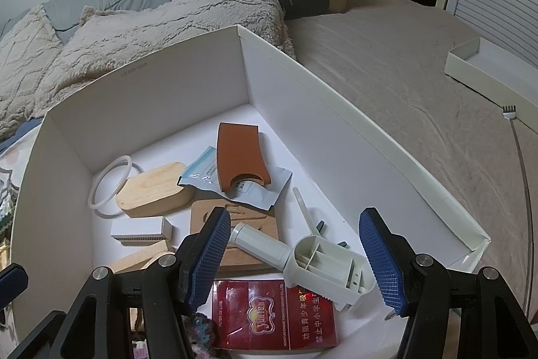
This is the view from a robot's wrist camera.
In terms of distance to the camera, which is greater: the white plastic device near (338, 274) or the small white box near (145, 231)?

the small white box

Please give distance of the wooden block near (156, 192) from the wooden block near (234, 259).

10.8 centimeters

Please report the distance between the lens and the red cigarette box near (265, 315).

14.2 centimeters

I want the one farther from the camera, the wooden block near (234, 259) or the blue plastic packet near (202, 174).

the blue plastic packet

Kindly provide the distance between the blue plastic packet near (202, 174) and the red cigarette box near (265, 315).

13.8 centimeters

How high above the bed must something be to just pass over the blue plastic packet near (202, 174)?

5.1 centimeters

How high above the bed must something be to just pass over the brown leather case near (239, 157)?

5.8 centimeters

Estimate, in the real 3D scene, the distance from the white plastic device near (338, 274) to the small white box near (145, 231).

17.1 centimeters

